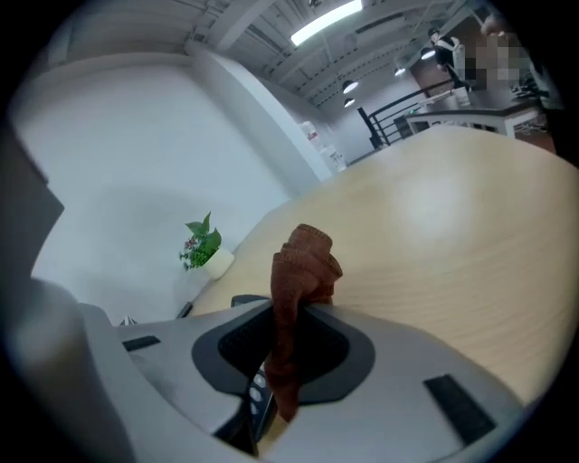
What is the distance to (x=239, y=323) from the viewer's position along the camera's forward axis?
66 mm

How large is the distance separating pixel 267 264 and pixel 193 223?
1.124 feet

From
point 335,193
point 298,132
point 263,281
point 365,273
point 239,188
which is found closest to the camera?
point 365,273

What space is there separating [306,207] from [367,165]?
25.2 cm

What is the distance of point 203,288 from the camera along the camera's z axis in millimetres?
486

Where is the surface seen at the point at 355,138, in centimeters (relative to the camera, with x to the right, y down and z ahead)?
(223.3, -313.8, 390.7)

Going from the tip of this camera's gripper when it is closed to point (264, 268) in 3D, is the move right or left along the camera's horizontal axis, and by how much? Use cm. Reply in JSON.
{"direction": "left", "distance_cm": 5.0}

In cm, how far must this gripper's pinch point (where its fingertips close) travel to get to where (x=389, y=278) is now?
10.6

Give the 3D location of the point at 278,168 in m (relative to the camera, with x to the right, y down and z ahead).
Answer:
(-0.105, -0.567, 1.188)

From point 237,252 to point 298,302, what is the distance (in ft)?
1.729

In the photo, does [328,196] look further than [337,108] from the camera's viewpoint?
No

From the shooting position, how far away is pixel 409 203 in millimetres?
162

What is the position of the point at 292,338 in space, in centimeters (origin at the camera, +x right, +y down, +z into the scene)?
(0.2, 8.4, 9.0)

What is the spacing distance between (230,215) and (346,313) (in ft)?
2.412

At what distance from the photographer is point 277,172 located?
3.841 ft

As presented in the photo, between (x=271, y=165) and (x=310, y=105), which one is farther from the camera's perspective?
(x=310, y=105)

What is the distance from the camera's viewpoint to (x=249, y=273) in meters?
0.332

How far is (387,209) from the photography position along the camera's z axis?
188mm

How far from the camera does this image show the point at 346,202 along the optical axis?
299 millimetres

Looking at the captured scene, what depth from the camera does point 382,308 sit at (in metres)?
0.097

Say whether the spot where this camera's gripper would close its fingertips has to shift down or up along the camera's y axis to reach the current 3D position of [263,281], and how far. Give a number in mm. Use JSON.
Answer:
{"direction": "down", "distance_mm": 49}

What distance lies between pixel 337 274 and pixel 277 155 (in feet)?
4.106

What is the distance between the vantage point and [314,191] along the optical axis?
55.9cm

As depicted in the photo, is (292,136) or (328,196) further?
(292,136)

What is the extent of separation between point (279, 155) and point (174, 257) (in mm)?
1090

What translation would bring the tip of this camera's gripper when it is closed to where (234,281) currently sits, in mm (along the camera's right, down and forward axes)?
(-144, 88, 242)

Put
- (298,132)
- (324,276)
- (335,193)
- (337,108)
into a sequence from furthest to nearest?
(337,108), (298,132), (335,193), (324,276)
